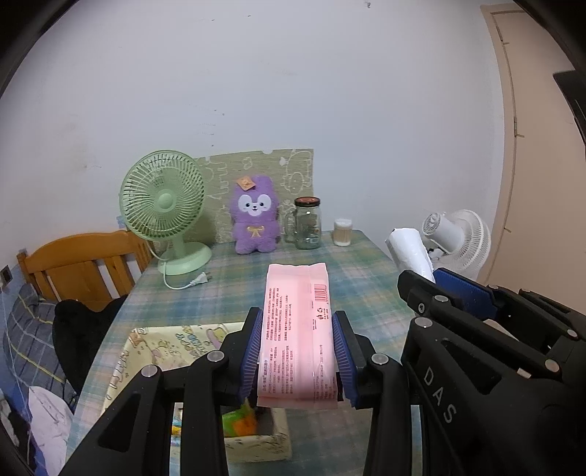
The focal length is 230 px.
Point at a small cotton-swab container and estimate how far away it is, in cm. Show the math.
Pixel: (342, 233)
Edge pixels: (341, 246), (343, 218)
Size in pixels = √((343 − 341)² + (246 − 218)²) = 28 px
True size ≈ 8.4 cm
Distance = focal length × true size / size in pixels = 230 × 8.4 / 28 = 69.0 cm
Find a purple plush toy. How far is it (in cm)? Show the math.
Pixel: (255, 220)
Edge pixels: (231, 216), (277, 212)
Size in pixels = √((277 − 231)² + (216 − 212)²) = 46 px
True size ≈ 13.2 cm
Distance = focal length × true size / size in pixels = 230 × 13.2 / 46 = 66.0 cm
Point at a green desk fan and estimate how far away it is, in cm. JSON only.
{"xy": [165, 205], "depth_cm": 42.5}
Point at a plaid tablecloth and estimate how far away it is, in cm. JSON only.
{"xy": [227, 293], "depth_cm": 47.9}
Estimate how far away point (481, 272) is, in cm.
99.6
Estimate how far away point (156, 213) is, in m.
0.43
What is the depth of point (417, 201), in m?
0.78
